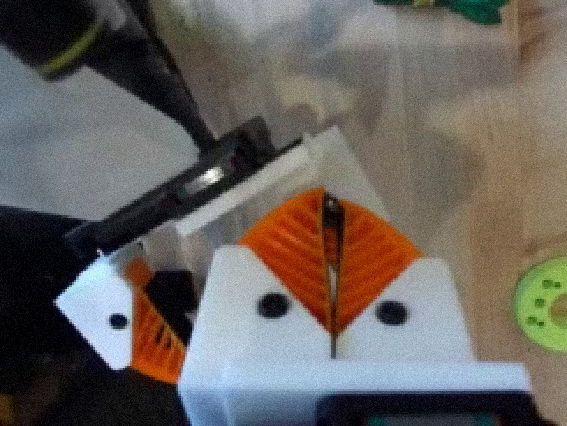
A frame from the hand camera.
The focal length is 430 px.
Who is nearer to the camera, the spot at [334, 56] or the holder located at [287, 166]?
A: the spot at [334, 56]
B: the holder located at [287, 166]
B

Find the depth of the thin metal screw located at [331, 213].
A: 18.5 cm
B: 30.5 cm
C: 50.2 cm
A

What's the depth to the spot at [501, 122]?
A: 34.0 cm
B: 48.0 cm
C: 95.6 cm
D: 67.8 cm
A

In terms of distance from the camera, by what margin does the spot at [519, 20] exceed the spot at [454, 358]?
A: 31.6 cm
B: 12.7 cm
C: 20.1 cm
C

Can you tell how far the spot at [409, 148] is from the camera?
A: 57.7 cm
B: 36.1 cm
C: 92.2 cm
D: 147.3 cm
B

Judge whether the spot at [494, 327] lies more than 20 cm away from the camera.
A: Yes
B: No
A

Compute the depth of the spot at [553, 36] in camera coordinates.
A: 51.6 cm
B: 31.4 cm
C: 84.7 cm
B

